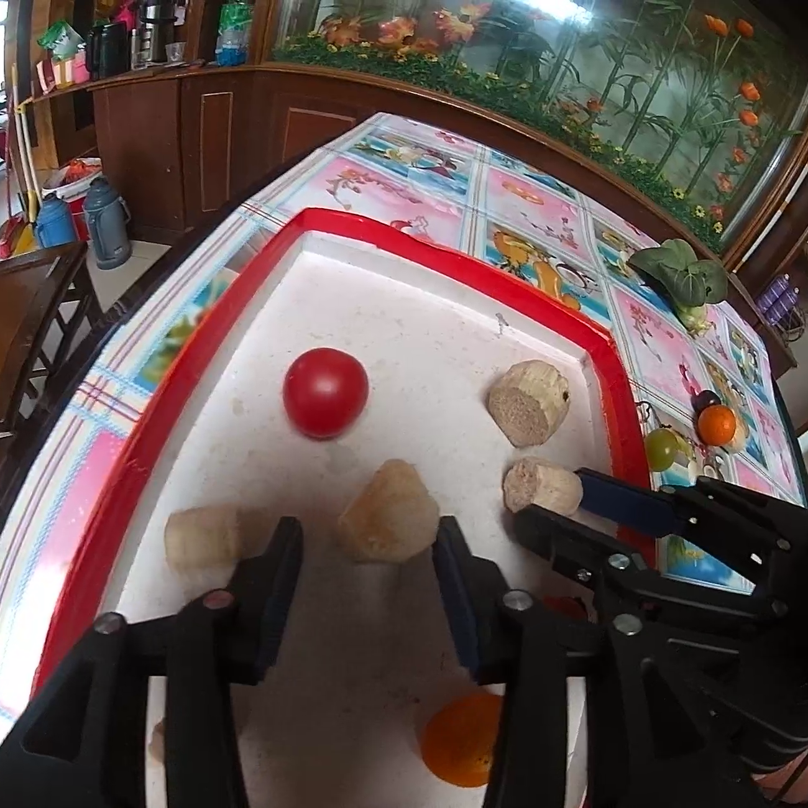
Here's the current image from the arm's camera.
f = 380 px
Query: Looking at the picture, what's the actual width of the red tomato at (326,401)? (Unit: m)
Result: 0.031 metres
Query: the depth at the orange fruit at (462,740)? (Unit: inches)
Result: 3.1 inches
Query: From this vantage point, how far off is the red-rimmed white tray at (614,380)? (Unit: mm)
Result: 183 millimetres
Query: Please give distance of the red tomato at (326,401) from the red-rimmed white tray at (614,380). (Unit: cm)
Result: 16.4 centimetres
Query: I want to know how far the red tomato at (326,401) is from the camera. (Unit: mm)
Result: 129 millimetres
